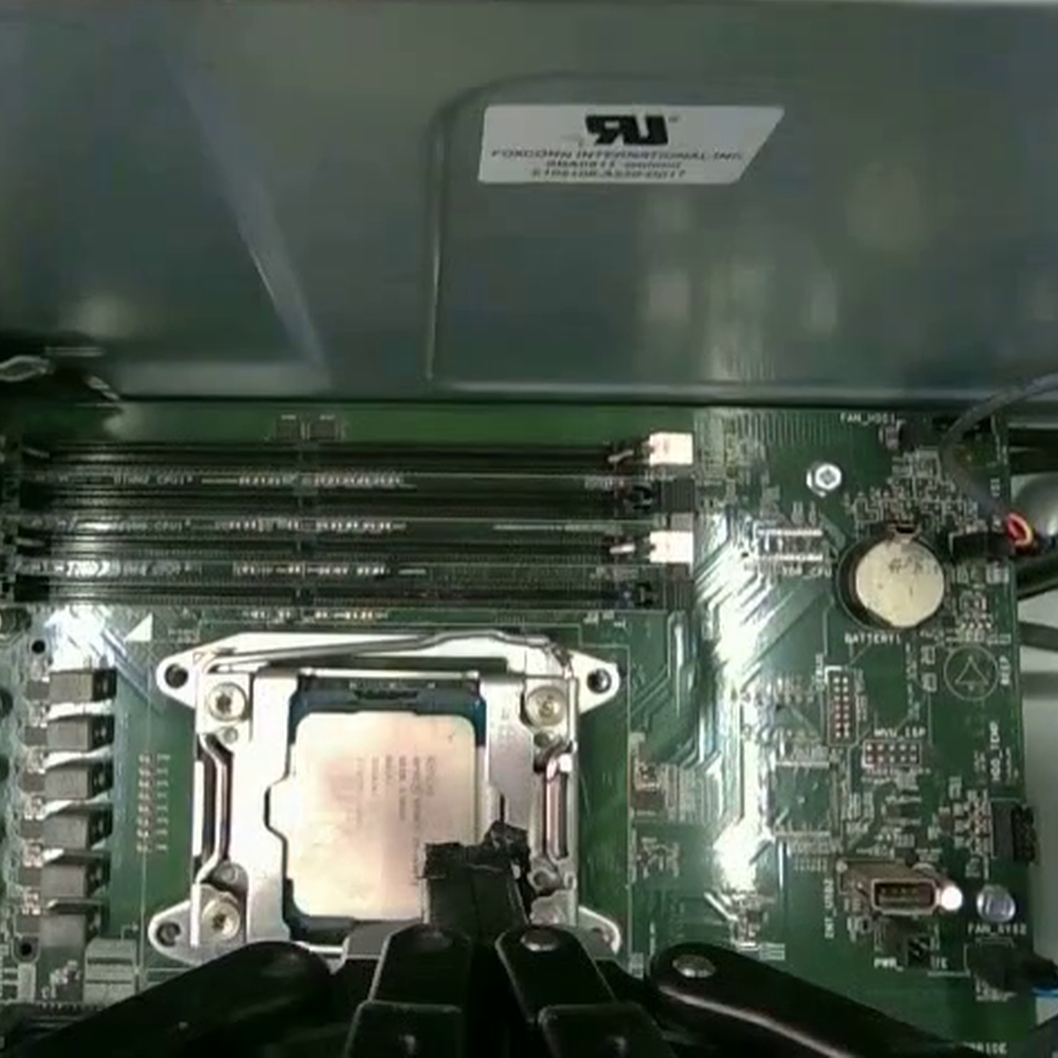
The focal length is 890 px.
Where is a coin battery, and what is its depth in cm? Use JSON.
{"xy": [893, 579], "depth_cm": 19.7}
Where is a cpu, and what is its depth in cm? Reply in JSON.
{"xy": [368, 776], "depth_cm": 19.2}
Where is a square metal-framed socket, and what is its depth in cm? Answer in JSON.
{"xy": [220, 756], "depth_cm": 19.5}
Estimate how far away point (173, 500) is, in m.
0.204
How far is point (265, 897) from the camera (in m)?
0.191
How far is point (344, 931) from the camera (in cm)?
18.9
